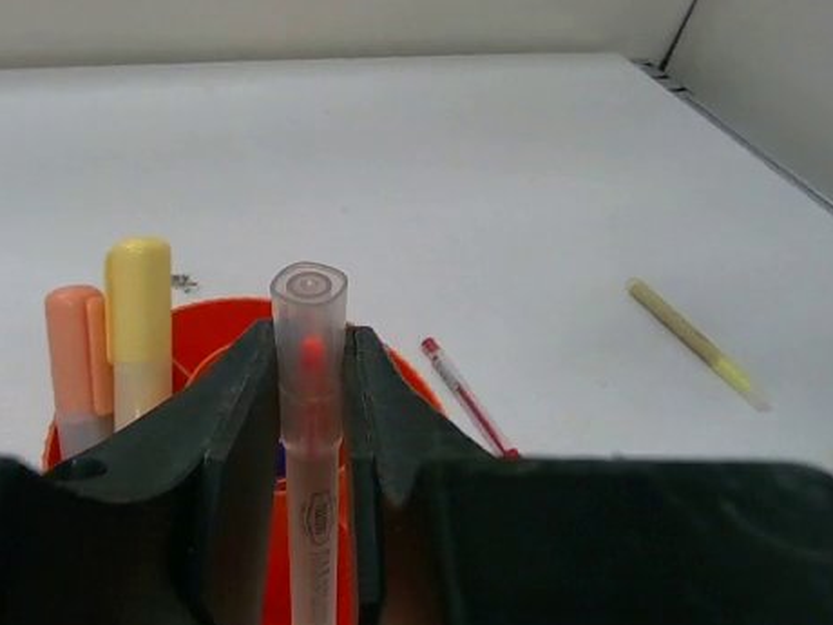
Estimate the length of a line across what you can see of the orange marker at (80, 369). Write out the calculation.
Actual size ≈ 1.9 cm
Edges: (51, 373), (108, 367)
Size in the image = √((108 − 51)² + (373 − 367)²) = 57 px
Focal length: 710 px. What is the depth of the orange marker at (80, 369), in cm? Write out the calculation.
Depth = focal length × actual size / size in the image = 710 × 1.9 / 57 = 23.7 cm
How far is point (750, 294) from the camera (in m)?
0.540
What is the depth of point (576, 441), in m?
0.402
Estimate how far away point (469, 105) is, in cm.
67.3
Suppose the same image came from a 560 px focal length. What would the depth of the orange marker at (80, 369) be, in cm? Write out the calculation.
Depth = focal length × actual size / size in the image = 560 × 1.9 / 57 = 18.7 cm
